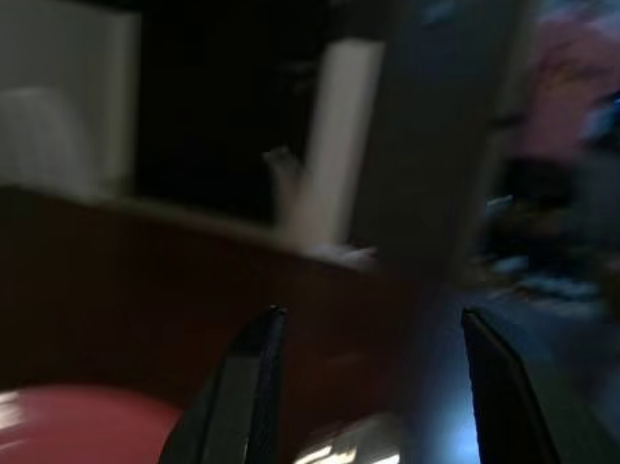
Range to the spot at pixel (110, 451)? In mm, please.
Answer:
293 mm
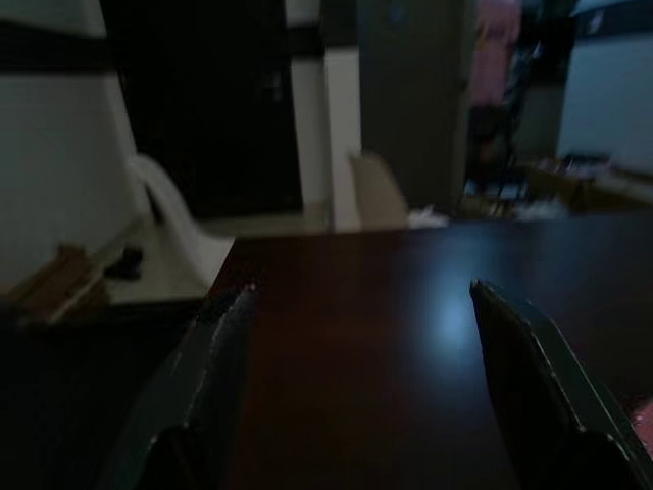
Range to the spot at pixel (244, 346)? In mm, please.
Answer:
97 mm
